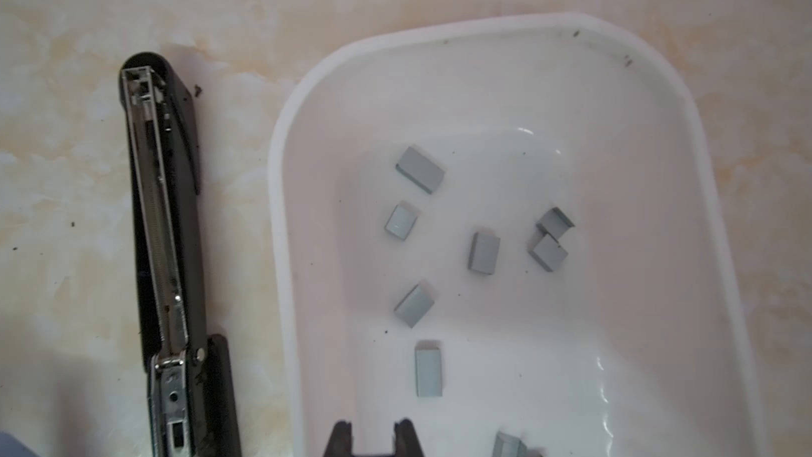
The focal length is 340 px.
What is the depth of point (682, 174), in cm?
12.9
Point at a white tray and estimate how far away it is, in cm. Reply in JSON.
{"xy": [597, 359], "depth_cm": 17.8}
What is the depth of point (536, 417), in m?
0.178
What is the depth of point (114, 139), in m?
0.192
